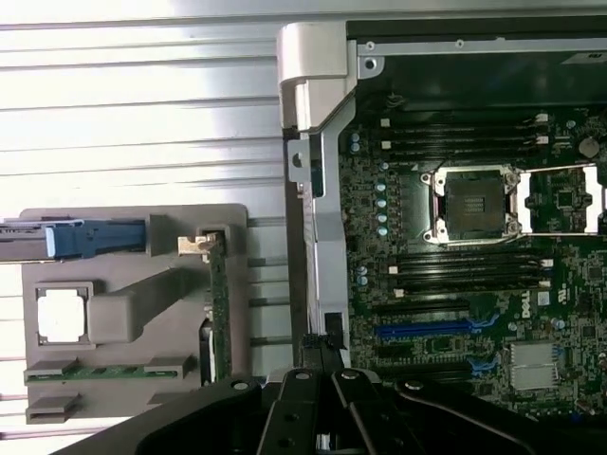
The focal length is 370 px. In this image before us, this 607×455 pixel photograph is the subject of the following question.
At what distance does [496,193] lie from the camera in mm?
354

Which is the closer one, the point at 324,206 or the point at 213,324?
the point at 324,206

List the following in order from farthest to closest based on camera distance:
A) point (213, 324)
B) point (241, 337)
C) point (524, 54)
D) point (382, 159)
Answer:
point (241, 337)
point (382, 159)
point (213, 324)
point (524, 54)

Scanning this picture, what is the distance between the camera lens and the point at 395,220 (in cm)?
35.4

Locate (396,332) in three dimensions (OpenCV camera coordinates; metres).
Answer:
(0.090, 0.096, 0.354)

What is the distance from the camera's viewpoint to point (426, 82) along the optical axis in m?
0.271

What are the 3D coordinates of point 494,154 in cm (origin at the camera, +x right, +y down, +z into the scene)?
(18.2, -7.4, 35.3)

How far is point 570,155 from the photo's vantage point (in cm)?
35.8

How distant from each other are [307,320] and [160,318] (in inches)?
5.68

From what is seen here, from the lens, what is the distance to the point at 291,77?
20.2cm

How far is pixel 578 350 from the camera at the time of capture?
0.365 meters

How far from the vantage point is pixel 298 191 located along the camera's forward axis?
347 mm

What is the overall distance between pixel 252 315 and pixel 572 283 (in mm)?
316

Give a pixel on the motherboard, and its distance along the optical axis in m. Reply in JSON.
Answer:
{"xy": [455, 276], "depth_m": 0.356}

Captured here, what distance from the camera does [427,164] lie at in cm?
35.3

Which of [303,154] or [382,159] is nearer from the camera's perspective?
[303,154]

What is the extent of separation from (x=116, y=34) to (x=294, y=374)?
0.390 metres

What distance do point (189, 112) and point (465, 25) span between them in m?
0.258
